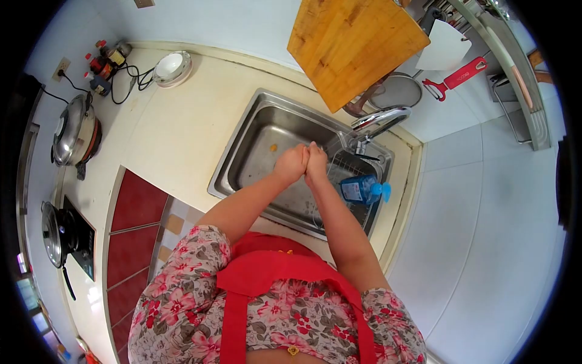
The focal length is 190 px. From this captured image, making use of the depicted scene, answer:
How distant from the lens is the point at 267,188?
40.0cm

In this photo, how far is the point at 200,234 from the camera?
271 mm

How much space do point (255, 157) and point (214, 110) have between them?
28.2 centimetres

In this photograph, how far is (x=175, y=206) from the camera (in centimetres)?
121.3

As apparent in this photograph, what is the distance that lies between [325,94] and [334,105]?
0.036 m

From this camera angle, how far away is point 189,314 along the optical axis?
143 millimetres

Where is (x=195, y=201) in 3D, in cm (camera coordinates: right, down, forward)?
(-31.0, 6.0, 58.5)

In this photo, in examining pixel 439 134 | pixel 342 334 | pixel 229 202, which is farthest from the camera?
pixel 439 134

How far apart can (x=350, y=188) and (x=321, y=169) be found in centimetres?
26.1

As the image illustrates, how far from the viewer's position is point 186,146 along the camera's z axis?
0.592 m

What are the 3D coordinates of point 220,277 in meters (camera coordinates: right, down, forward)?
(-0.091, 0.131, 0.227)

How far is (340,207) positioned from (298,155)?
0.155 meters

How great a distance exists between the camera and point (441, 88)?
23.8 centimetres

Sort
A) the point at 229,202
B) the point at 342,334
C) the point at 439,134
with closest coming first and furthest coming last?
the point at 342,334 < the point at 229,202 < the point at 439,134

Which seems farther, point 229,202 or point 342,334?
point 229,202

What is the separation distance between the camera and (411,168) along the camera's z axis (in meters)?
0.680

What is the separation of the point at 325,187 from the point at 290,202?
40.6 centimetres

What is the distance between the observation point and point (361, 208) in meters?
0.725

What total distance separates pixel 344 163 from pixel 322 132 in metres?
0.215

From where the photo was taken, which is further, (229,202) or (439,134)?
(439,134)

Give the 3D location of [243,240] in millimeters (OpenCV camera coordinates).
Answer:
(-111, 146, 462)

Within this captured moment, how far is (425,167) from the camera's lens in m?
0.616
